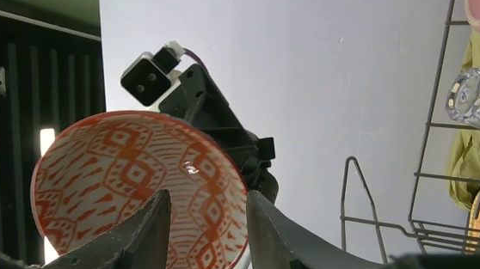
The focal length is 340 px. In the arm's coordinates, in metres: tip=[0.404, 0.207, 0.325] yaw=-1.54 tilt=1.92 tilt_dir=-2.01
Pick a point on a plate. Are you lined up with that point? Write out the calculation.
Plate: at (102, 168)
Going straight down, the gripper lands at: (206, 195)
Error right in the image ~ 0.021 m (measured parallel to the ground, though from here the point appears left of the landing spot)
Error up in the image ~ 0.011 m
Image right, in the arm's axes = (cos(yaw), sin(yaw)) = (cos(-1.54), sin(-1.54)) = (0.031, -1.000)
Image up, in the arm's axes = (-sin(yaw), cos(yaw)) = (1.000, 0.031)
Move = error right * image right + error up * image up = 0.021 * (0.031, -1.000) + 0.011 * (1.000, 0.031) = (0.012, -0.021) m
Goal = tip + move = (0.404, 0.207) + (0.012, -0.021) = (0.416, 0.186) m
Distance to move = sqrt(0.012**2 + (-0.021)**2) = 0.024 m
Lined up (within 0.02 m)? 0.024 >= 0.02, so no
